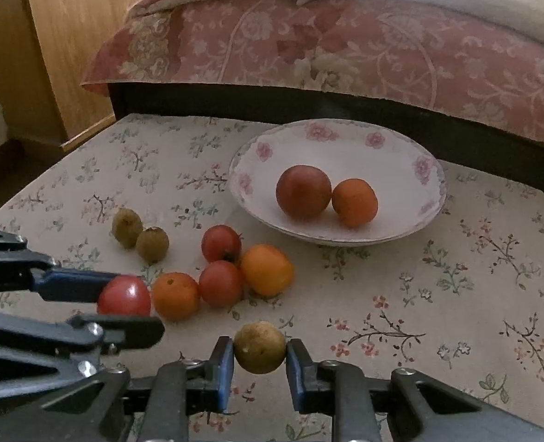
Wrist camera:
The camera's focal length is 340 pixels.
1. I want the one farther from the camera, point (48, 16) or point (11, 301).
point (48, 16)
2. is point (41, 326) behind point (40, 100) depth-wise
No.
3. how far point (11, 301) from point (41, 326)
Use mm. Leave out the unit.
184
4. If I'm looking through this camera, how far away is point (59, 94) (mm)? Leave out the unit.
707
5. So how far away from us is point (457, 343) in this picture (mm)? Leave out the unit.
184
